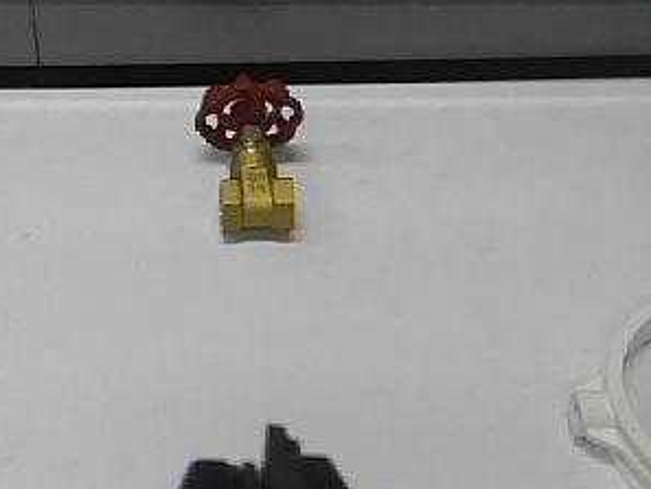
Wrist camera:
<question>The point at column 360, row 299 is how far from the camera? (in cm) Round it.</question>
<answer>47 centimetres</answer>
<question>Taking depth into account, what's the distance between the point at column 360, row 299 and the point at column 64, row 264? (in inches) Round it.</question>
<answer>5 inches</answer>
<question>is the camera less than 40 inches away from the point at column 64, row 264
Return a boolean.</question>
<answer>true</answer>
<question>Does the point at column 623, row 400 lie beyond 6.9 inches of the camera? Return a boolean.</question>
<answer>true</answer>
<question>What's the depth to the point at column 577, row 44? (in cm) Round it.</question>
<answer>60 centimetres</answer>
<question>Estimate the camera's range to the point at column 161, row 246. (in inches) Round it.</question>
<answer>19 inches</answer>
